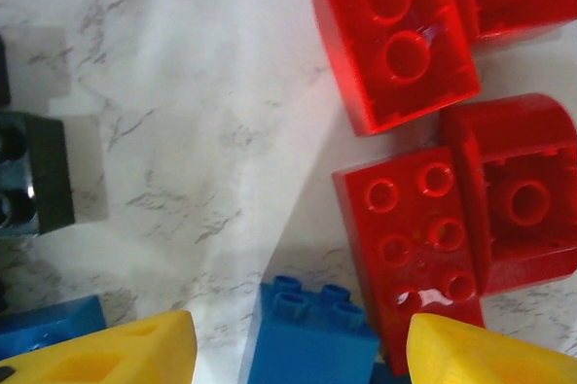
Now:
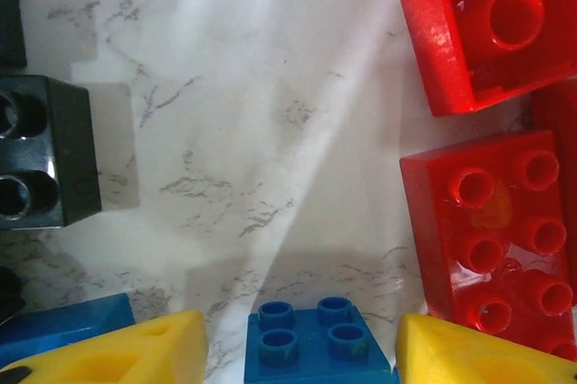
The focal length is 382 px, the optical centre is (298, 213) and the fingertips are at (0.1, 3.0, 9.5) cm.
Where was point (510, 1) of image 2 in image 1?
[402, 45]
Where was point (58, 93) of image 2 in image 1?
[36, 126]
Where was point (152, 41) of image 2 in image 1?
[117, 79]
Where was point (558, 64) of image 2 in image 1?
[443, 94]
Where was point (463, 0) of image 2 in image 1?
[365, 45]
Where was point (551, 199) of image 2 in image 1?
[451, 204]
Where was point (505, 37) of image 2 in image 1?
[400, 73]
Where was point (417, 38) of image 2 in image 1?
[337, 73]
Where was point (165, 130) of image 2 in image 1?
[129, 153]
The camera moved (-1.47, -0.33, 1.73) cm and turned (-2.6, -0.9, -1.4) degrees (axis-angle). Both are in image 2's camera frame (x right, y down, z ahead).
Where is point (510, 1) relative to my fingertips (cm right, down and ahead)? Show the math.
In image 1: (402, 45)
Lens distortion: small
Corrected for the turn = (402, 45) rotated by (2.6, 0.9, 1.4) degrees = (415, 26)
Parallax in x = 415 - 510 = -95 px
Pixels from centre = 415 - 298 = 117 px
Depth = (focal length × move right - pixels from centre × move ahead) / parallax = (382 × (-1.47) - 117 × 1.73) / (-95) = (-561.54 - 202.41) / (-95) = -763.95 / (-95) = 8.0 cm
Right of the camera = (x - centre x) × depth / focal length = (510 - 298) × 8.0 / 382 = 4.4 cm
Down from the camera = (y - centre y) × depth / focal length = (1 - 213) × 8.0 / 382 = -4.4 cm
From the fingertips = (right, down, depth) - fingertips = (4.4, -4.4, 8.0) - (0.1, 3.0, 9.5) = (4.3, -7.4, -1.5) cm
Would the fingertips close on that exact spot? no
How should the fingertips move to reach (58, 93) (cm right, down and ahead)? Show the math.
In image 1: (36, 126)
Lens distortion: small, but there's too little parallax to triangulate reliably
Depth by eye ≈ 8.1 cm
Right of the camera = (x - centre x) × depth / focal length = (58 - 298) × 8.1 / 382 = -5.1 cm
Down from the camera = (y - centre y) × depth / focal length = (93 - 213) × 8.1 / 382 = -2.5 cm
From the fingertips = (right, down, depth) - fingertips = (-5.1, -2.5, 8.1) - (0.1, 3.0, 9.5) = (-5.2, -5.5, -1.4) cm
Would the fingertips close on that exact spot? no
